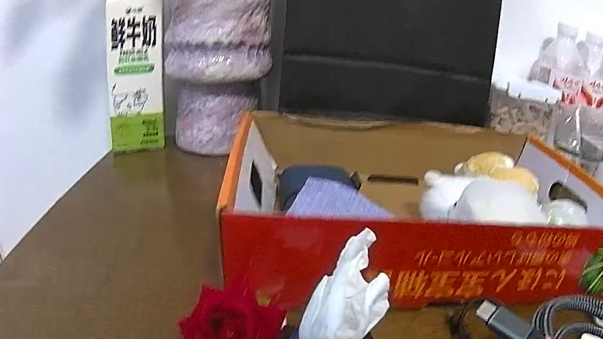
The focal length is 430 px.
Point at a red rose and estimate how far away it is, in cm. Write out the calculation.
Pixel: (229, 325)
Opposite edges: (178, 326), (283, 324)
Apparent span = √((283 - 178)² + (326 - 324)²) = 105 px
Real span ≈ 5.5 cm
Depth = focal length · real span / apparent span = 430 · 5.5 / 105 = 22.5 cm
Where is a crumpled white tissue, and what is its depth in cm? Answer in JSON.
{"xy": [342, 334], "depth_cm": 13.1}
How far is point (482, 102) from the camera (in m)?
0.490
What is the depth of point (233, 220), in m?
0.236
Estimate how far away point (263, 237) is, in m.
0.243
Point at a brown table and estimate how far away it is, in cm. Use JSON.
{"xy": [58, 282], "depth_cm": 27.5}
